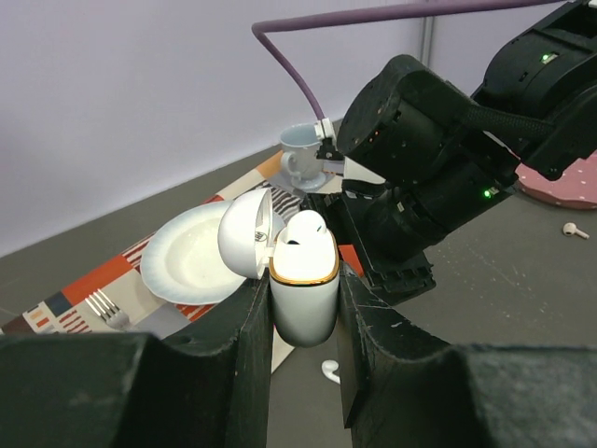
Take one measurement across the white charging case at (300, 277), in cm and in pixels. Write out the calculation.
Actual size ≈ 5.2 cm
Endpoints: (238, 197), (334, 322)
Size in the image = √((334 − 238)² + (322 − 197)²) = 158 px
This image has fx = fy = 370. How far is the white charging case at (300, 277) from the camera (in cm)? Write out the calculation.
Depth = focal length × actual size ÷ size in the image = 370 × 5.2 ÷ 158 = 12.2 cm
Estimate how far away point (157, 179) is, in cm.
73.0
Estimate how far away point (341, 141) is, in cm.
23.3
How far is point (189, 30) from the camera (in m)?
0.633
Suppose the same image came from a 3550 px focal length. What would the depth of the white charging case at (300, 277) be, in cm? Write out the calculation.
Depth = focal length × actual size ÷ size in the image = 3550 × 5.2 ÷ 158 = 116.8 cm
